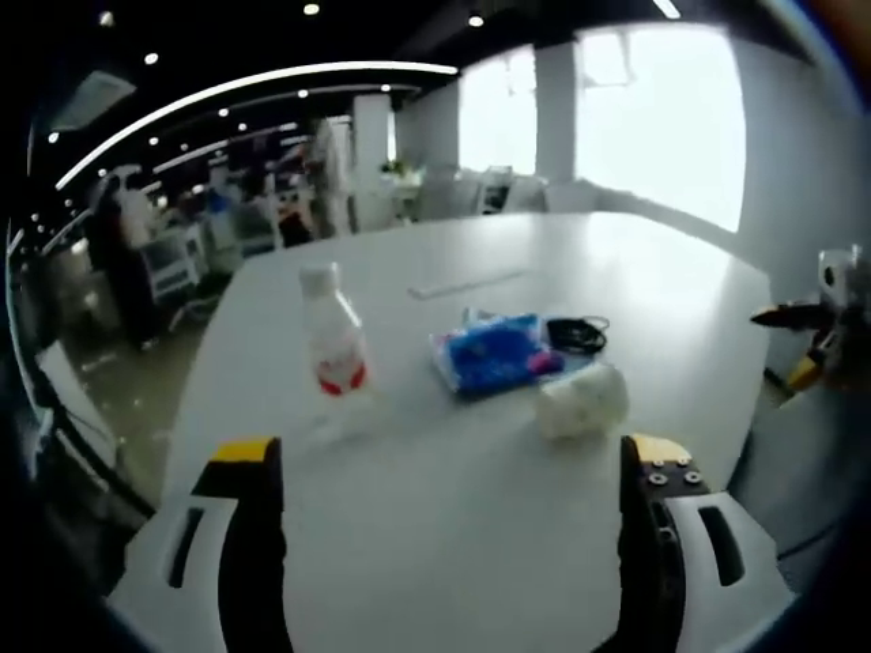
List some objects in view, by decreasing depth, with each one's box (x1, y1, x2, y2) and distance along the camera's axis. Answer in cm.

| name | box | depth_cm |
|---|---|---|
| blue plastic package | [431, 314, 565, 395] | 35.0 |
| white paper roll | [536, 363, 629, 439] | 24.5 |
| clear plastic bottle | [299, 263, 372, 427] | 23.4 |

